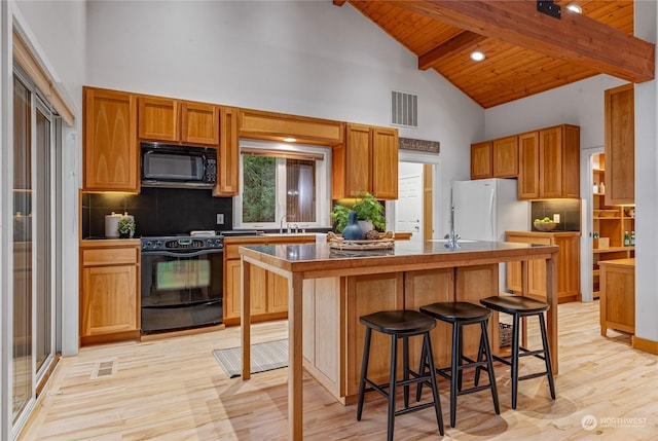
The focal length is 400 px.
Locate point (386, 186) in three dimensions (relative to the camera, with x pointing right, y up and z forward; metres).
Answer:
(0.76, 0.45, 5.38)

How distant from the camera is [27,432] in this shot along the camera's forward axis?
222 cm

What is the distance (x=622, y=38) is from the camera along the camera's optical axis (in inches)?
135

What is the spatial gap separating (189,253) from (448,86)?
4.80 m

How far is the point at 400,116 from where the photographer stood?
594 cm

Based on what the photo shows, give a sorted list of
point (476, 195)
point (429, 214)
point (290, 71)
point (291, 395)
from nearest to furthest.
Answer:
1. point (291, 395)
2. point (290, 71)
3. point (476, 195)
4. point (429, 214)

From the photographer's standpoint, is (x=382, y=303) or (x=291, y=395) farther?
(x=382, y=303)

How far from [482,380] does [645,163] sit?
96.4 inches

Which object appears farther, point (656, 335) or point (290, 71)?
point (290, 71)

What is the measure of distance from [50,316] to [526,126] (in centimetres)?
637

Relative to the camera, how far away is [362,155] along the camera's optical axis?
5.21 m

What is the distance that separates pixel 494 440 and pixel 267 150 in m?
3.87

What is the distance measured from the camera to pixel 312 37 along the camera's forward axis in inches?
207

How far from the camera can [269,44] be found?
4.96 metres

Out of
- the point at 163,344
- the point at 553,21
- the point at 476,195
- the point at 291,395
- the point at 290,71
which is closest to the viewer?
the point at 291,395

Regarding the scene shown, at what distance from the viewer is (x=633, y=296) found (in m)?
3.78

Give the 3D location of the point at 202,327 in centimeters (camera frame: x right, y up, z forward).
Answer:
(-129, -109, 411)

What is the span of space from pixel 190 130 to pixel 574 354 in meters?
4.17

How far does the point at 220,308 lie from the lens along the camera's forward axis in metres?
4.20

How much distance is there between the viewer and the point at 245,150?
192 inches

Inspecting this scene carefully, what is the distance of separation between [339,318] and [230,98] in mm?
3268

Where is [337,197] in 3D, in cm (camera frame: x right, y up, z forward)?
(11, 29, 525)
